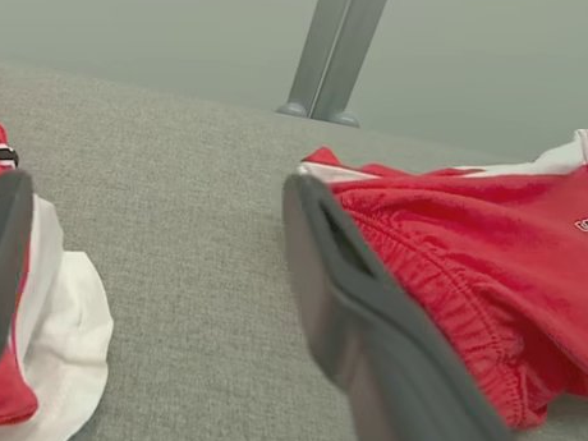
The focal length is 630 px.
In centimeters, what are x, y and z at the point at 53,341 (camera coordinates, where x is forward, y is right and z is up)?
(22.2, -8.7, -4.5)

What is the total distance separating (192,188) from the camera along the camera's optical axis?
344 mm

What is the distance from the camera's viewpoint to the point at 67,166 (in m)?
0.328

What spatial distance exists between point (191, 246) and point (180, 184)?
5.2cm

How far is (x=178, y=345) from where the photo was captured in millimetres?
256

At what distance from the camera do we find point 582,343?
0.853 feet

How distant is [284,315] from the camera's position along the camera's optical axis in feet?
0.940

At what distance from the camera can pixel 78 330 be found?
230mm

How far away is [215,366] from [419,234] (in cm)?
10.1

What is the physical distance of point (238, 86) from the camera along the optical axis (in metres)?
0.771

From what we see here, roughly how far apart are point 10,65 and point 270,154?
8.22 inches

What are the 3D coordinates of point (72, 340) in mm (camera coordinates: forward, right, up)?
(223, -80, -45)

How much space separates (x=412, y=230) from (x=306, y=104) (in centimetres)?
53.6

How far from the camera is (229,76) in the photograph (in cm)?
76.2

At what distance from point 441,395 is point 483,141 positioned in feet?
2.648

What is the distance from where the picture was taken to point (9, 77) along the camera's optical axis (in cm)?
41.2

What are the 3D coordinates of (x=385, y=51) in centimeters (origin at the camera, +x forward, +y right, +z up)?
(76.3, 10.5, 19.9)

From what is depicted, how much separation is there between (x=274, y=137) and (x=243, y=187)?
0.258 feet
